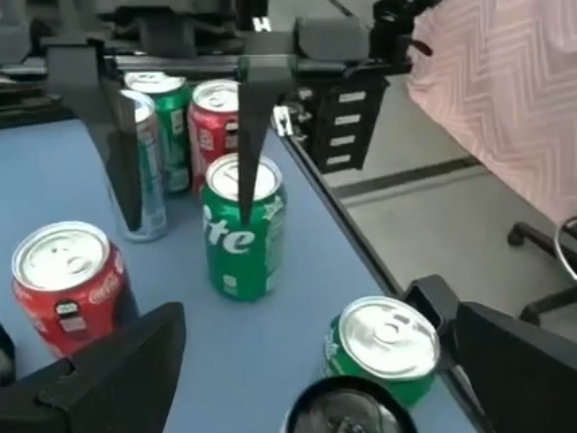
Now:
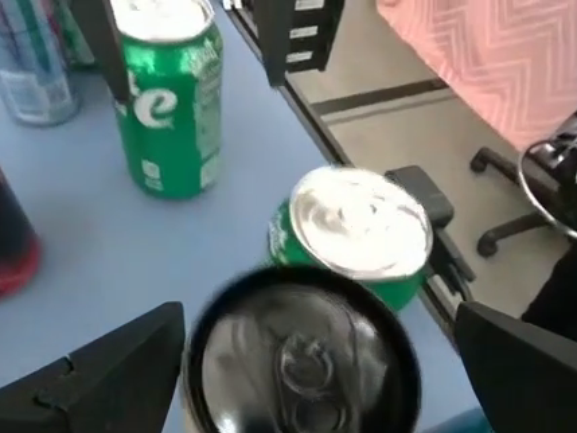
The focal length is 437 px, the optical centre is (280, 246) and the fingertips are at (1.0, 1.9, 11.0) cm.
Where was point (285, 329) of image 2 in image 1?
[340, 417]
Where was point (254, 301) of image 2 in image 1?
[321, 401]
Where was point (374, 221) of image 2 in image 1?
[398, 338]
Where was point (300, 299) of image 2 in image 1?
[348, 398]
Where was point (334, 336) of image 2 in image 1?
[369, 420]
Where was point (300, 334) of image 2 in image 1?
[349, 419]
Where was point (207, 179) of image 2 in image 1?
[270, 286]
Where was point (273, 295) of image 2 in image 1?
[332, 396]
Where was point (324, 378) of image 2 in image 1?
out of view
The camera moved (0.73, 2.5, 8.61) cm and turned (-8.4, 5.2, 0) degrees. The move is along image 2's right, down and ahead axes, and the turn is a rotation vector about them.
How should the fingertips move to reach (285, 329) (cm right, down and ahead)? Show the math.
Same point in image 1: (340, 417)
Lens distortion: small, but the shift is too small to rely on once the turn is undone
Depth by eye ~ 10.9 cm
Right of the camera = (x - centre x) * depth / focal length = (285 - 280) * 10.9 / 437 = 0.1 cm
Down from the camera = (y - centre y) * depth / focal length = (329 - 246) * 10.9 / 437 = 2.1 cm
Offset = (right, down, depth) - fingertips = (0.1, 2.1, 10.9) - (1.0, 1.9, 11.0) = (-0.9, 0.2, -0.1) cm
Between the fingers? yes
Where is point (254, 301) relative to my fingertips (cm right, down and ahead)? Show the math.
Same point in image 1: (321, 401)
Lens distortion: small
Corrected for the turn = (321, 401) rotated by (8.4, -5.2, 0) degrees = (280, 331)
Shift in y = 331 - 301 = 30 px
Pixels from centre = 331 - 246 = 85 px
Depth = (focal length * move down - pixels from centre * move ahead) / shift = (437 * 2.5 - 85 * 8.61) / 30 = (1092.5 - 731.85) / 30 = 360.65 / 30 = 12.0 cm
Right of the camera = (x - centre x) * depth / focal length = (254 - 280) * 12.0 / 437 = -0.7 cm
Down from the camera = (y - centre y) * depth / focal length = (301 - 246) * 12.0 / 437 = 1.5 cm
Offset = (right, down, depth) - fingertips = (-0.7, 1.5, 12.0) - (1.0, 1.9, 11.0) = (-1.7, -0.4, 1.0) cm
Between the fingers? maybe
